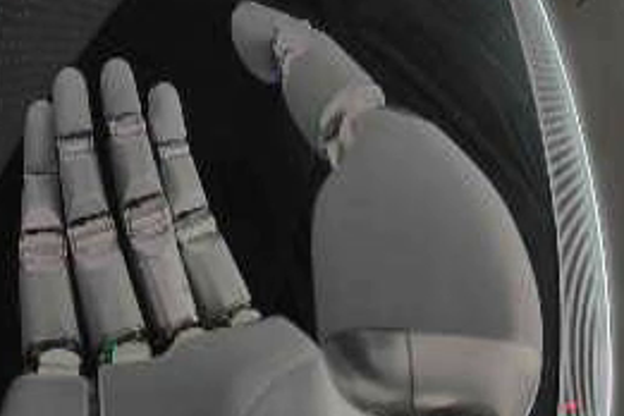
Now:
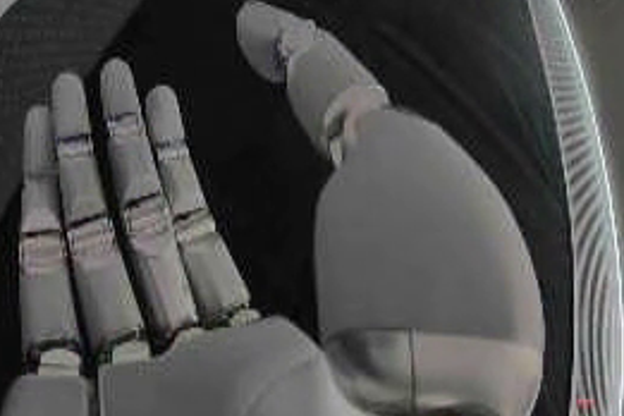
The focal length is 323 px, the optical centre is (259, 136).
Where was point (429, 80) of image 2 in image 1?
[412, 86]
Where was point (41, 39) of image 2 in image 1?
[10, 48]
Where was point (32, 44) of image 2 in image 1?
[0, 53]
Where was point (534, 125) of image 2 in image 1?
[519, 130]
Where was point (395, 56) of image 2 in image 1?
[379, 62]
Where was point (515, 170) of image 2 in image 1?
[499, 175]
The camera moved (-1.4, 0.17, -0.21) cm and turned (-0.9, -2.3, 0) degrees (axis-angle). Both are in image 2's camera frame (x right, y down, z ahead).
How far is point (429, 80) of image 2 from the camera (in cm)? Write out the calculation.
Same point in image 1: (412, 86)
Lens distortion: too large to triangulate
Depth by eye: about 108.1 cm
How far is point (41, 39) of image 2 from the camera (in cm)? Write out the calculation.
Same point in image 1: (10, 48)
Lens distortion: too large to triangulate
Depth by eye: about 17.9 cm
